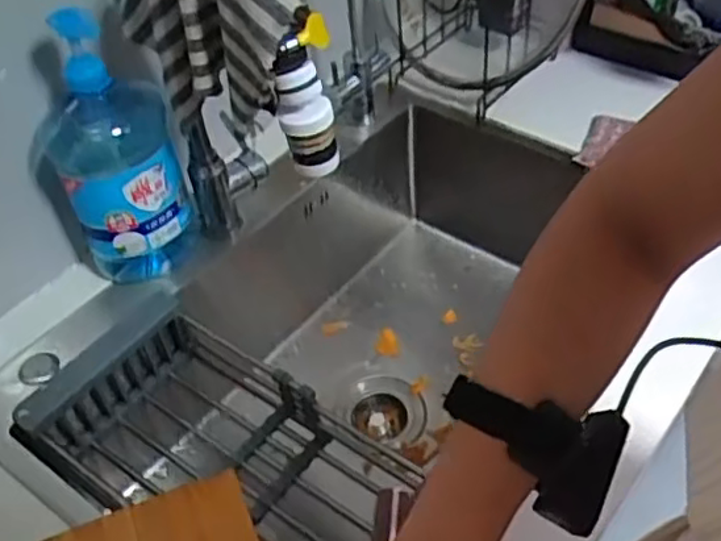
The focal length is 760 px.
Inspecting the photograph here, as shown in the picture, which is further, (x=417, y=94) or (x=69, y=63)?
(x=417, y=94)

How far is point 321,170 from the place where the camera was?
0.648 meters

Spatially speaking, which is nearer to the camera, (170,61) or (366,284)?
(170,61)

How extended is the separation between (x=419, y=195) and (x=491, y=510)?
29.72 inches

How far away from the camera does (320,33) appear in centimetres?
57.5

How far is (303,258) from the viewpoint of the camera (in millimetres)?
1007

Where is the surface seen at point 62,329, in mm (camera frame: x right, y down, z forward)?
(-303, 61, 781)

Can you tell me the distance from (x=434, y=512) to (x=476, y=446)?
42 millimetres

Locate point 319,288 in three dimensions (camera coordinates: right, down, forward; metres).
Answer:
(-0.058, 0.027, 1.067)

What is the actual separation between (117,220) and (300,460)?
0.965ft

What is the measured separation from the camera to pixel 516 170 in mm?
1088

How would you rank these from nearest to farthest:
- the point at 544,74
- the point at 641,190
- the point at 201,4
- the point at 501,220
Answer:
the point at 641,190, the point at 201,4, the point at 544,74, the point at 501,220

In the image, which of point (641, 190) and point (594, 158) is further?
point (594, 158)

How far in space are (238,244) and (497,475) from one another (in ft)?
1.780

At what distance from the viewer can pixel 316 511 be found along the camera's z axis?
2.351 ft

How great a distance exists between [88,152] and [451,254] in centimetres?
53.5

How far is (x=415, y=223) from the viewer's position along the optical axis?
113.0 cm

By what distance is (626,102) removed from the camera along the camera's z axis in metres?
1.025

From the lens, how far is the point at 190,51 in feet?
2.087

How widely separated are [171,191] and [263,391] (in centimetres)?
22.1

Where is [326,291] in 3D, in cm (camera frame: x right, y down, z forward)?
(-4.7, 3.1, 107.5)

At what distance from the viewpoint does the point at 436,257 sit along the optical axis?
1.087 meters

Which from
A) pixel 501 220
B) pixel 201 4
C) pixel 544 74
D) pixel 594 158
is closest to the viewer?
pixel 201 4
